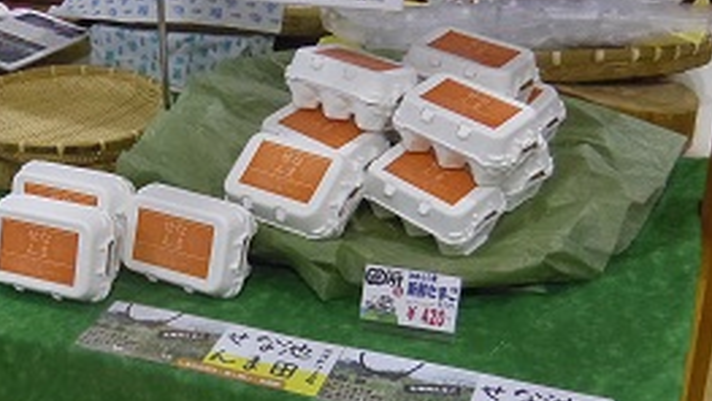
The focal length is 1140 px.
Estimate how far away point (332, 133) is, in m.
1.422
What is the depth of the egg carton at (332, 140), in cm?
145.6
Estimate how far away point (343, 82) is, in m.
1.416
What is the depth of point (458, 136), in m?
1.277
